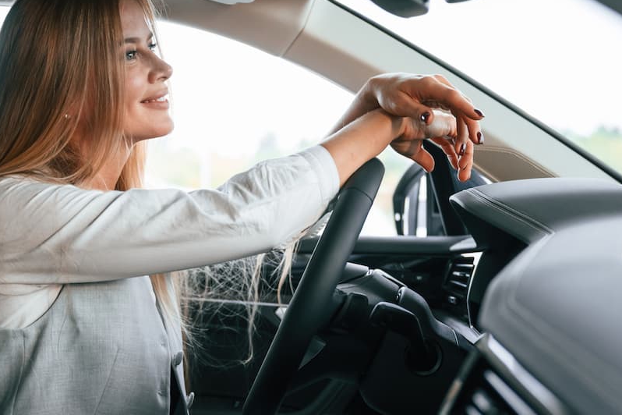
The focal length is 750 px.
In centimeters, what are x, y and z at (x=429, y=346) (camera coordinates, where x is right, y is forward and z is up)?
(20, 127, -23)

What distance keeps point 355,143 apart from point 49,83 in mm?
459

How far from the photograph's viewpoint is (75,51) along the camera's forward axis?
1.11 m

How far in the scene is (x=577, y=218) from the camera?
0.89 metres

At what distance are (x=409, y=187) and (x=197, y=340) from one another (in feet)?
2.30

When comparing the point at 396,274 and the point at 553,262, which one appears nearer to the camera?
the point at 553,262

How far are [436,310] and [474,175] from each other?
293mm

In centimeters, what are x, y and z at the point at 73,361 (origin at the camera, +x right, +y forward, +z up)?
(-31, 97, -20)

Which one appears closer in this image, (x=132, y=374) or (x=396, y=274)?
(x=132, y=374)

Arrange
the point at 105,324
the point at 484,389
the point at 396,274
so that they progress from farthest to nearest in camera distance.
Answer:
the point at 396,274
the point at 105,324
the point at 484,389

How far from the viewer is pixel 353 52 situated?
1.73 m

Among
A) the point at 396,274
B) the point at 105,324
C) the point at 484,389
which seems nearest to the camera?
the point at 484,389

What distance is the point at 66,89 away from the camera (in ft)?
3.58

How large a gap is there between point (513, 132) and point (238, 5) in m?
0.70

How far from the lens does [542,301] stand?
60 centimetres

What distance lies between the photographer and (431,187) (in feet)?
6.01

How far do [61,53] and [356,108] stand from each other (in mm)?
468

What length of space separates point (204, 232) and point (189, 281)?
97 centimetres

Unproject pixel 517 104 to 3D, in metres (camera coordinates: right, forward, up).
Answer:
(0.42, 1.59, 0.21)

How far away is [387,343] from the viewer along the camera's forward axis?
1.26 m

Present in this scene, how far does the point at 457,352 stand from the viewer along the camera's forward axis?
128cm

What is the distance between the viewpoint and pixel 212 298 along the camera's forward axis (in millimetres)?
1951

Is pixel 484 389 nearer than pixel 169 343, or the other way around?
pixel 484 389
